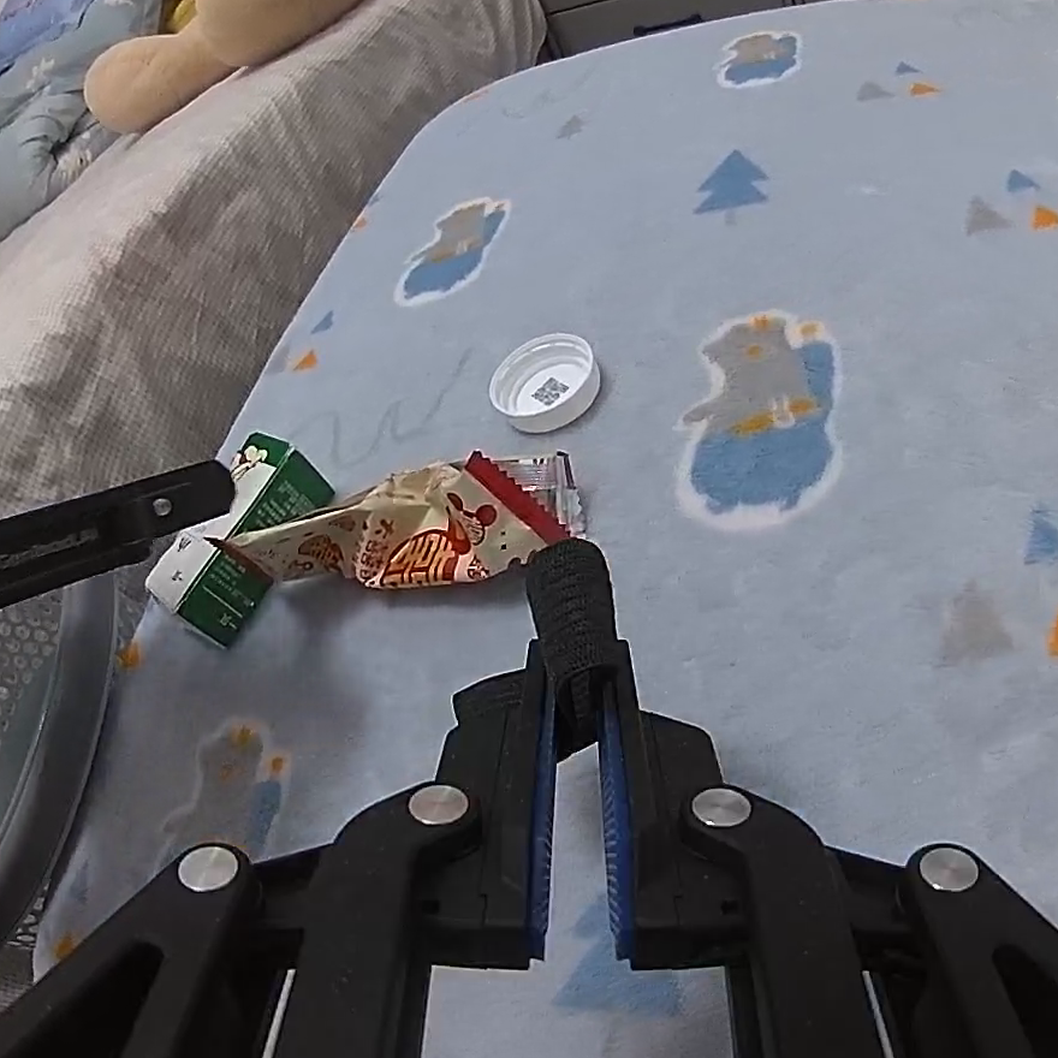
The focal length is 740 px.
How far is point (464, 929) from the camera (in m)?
0.064
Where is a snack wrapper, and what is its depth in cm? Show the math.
Position in the image: (465, 521)
Opposite edges: (385, 480), (413, 587)
Apparent size = sqrt((413 - 385)**2 + (587 - 480)**2) = 111 px
True size ~ 3.4 cm
Distance = focal length * true size / apparent size = 740 * 3.4 / 111 = 22.7 cm
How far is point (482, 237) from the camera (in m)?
0.366
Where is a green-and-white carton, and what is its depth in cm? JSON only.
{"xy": [278, 482], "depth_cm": 26.0}
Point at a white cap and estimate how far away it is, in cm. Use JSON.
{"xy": [546, 380], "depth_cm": 27.4}
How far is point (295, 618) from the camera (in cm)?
25.0
